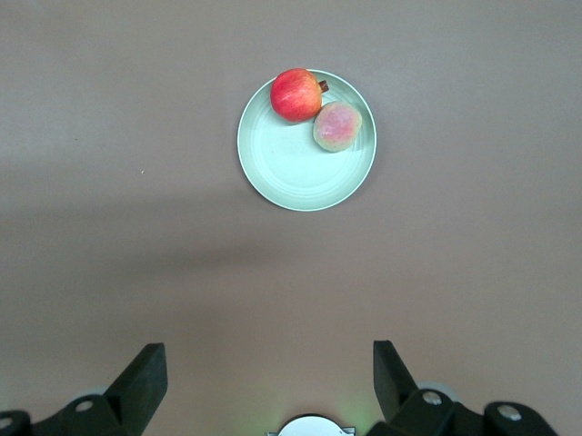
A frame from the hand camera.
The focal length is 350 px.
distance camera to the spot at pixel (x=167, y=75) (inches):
22.4
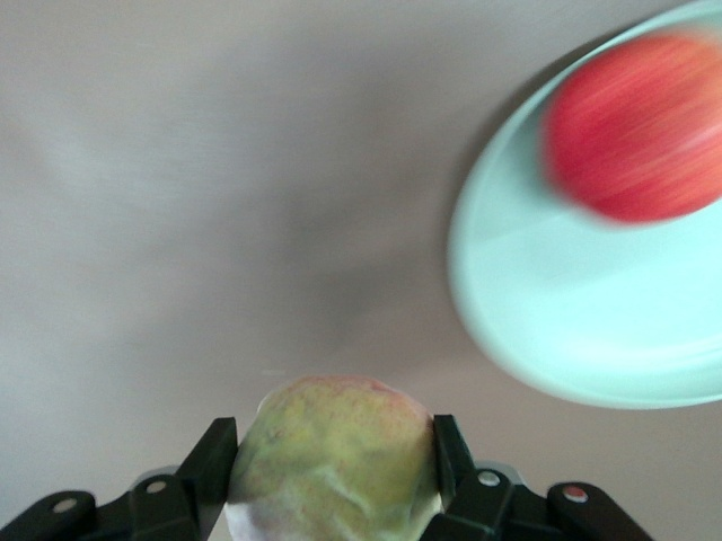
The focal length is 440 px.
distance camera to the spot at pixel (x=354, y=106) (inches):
9.3
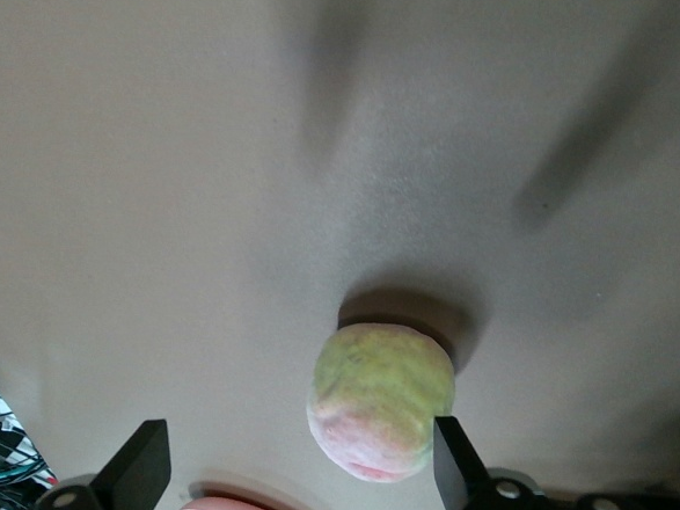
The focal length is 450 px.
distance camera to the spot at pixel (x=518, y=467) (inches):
11.4
